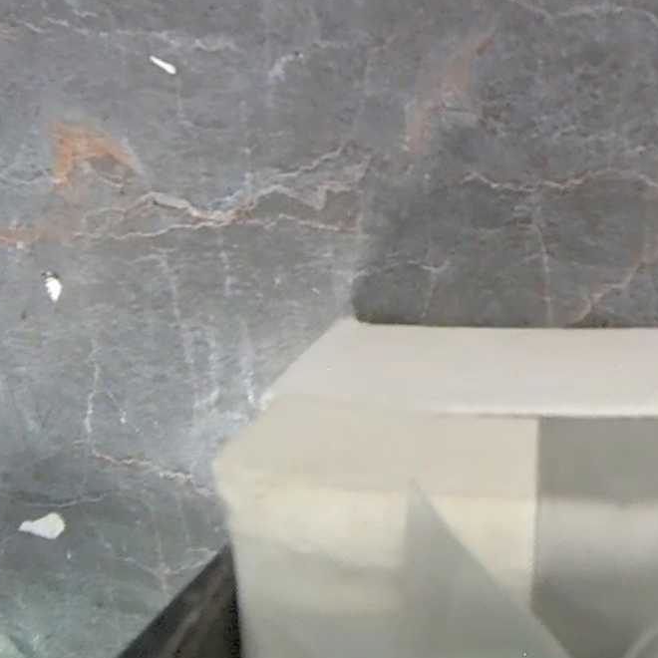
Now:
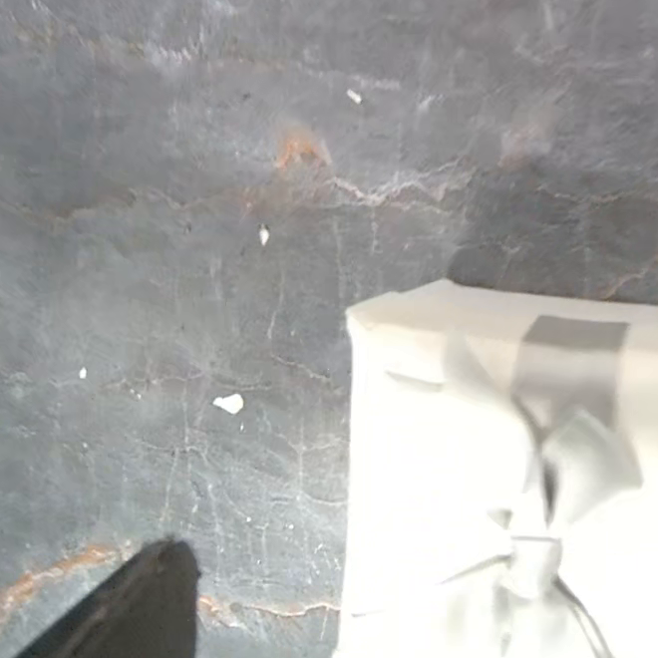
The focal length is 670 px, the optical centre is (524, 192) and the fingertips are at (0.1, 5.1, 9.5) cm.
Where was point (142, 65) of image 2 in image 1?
out of view
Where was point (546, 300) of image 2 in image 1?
[504, 347]
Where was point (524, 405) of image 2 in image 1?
[559, 626]
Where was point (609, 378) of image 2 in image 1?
out of view
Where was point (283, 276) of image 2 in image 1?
[94, 342]
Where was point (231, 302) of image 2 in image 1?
[20, 388]
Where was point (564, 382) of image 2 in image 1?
[623, 570]
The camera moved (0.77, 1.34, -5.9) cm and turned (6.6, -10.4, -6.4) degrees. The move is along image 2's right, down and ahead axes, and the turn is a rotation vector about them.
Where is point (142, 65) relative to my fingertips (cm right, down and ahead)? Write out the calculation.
In image 1: out of view, so can't triangulate
Estimated depth ≈ 22.9 cm
Right of the camera ≈ -13.1 cm
Down from the camera ≈ -4.0 cm
Offset = (right, down, depth) − fingertips = (-13.1, -4.0, 22.9) − (0.1, 5.1, 9.5) = (-13.2, -9.1, 13.4) cm
Between the fingers? no
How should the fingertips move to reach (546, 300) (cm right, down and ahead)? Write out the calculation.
In image 1: (504, 347)
Lens distortion: small
With the camera's turn undone = (504, 347) rotated by (-6.6, 10.4, 6.4) degrees = (605, 436)
Shift in y = 436 − 300 = 136 px
Pixels from centre = 436 − 192 = 244 px
Depth = (focal length × move down − pixels from centre × move ahead) / shift = (670 × 1.34 − 244 × (-5.9)) / 136 = (897.8 − (-1439.6)) / 136 = 2337.4 / 136 = 17.2 cm
Right of the camera ≈ 0.6 cm
Down from the camera ≈ 2.6 cm
Offset = (right, down, depth) − fingertips = (0.6, 2.6, 17.2) − (0.1, 5.1, 9.5) = (0.5, -2.5, 7.7) cm
Between the fingers? no
